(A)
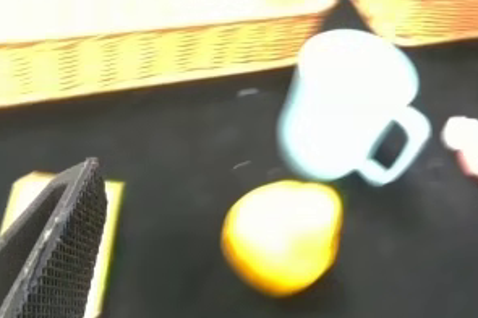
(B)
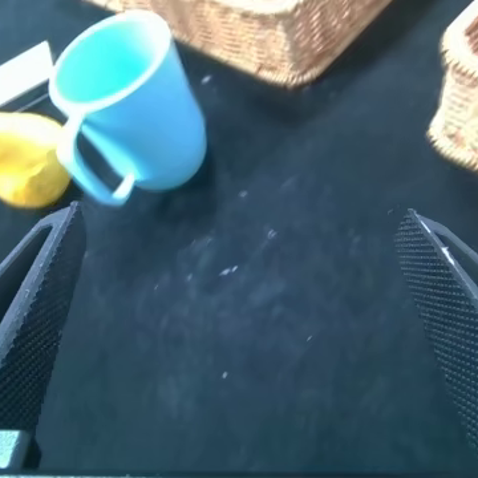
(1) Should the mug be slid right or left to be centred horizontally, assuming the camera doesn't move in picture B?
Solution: right
